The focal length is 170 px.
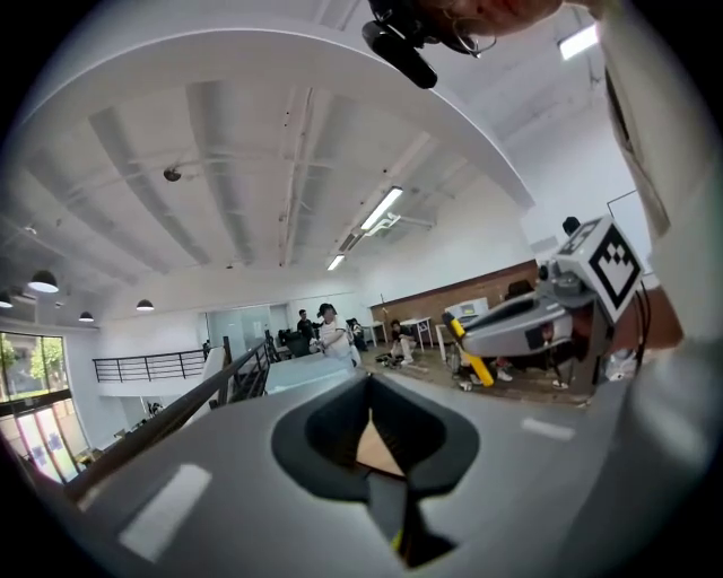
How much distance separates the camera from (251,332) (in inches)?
225.21

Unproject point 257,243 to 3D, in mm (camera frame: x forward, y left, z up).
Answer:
(4159, 2980, 1265)

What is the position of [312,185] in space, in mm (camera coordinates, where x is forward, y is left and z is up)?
(2685, 938, 1839)

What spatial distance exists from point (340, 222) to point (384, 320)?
3.384 meters

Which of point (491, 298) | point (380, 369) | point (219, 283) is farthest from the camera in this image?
point (219, 283)

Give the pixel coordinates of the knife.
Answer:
(484, 374)

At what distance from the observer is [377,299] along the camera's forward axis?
586.3 centimetres

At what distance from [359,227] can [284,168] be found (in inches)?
68.19

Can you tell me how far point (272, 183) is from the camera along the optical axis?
2457 mm

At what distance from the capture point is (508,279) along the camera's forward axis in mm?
2492

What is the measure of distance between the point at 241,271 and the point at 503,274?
7248mm

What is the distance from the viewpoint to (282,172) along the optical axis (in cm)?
228.4

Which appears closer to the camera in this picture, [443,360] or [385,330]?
[443,360]

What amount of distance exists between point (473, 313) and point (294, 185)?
377.3 cm

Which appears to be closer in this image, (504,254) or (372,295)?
(504,254)

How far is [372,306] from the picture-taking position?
20.825ft

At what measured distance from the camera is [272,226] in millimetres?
3636

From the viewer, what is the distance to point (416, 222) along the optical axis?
3307 mm
